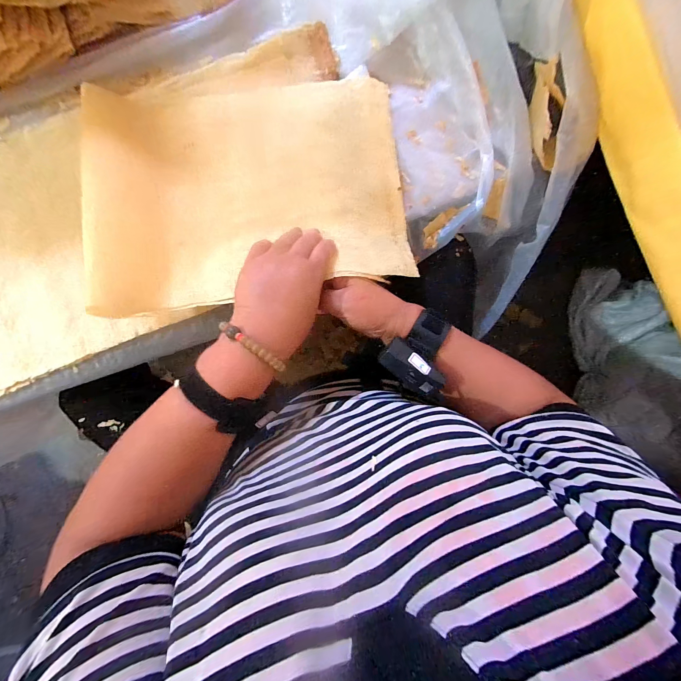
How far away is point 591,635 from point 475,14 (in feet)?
1.884

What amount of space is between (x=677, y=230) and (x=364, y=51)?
400 mm

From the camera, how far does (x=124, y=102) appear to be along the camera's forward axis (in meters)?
0.338

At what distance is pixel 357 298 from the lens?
1.044ft

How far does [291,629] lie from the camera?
151 millimetres

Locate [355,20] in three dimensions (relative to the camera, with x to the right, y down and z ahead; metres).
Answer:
(0.018, -0.382, 0.348)

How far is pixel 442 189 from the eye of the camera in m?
0.381

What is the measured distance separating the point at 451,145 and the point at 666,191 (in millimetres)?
229

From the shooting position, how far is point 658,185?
296 mm

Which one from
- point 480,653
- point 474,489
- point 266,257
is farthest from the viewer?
point 266,257

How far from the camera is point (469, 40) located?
0.363 m

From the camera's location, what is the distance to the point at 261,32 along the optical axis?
0.352m

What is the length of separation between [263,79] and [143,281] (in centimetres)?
28.9

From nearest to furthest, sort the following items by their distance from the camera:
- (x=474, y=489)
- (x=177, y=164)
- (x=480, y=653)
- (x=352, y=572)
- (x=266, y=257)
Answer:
1. (x=480, y=653)
2. (x=352, y=572)
3. (x=474, y=489)
4. (x=266, y=257)
5. (x=177, y=164)

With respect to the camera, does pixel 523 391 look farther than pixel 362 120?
No

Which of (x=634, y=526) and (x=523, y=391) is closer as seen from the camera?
(x=634, y=526)

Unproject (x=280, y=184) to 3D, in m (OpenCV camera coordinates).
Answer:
(-0.076, -0.196, 0.366)

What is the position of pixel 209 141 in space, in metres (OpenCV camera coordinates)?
(-0.162, -0.246, 0.359)

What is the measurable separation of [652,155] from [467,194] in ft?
0.573

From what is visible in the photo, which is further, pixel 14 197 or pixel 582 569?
pixel 14 197

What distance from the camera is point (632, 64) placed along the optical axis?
0.298 m

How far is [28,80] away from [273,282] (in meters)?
0.397

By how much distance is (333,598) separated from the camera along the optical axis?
162 mm
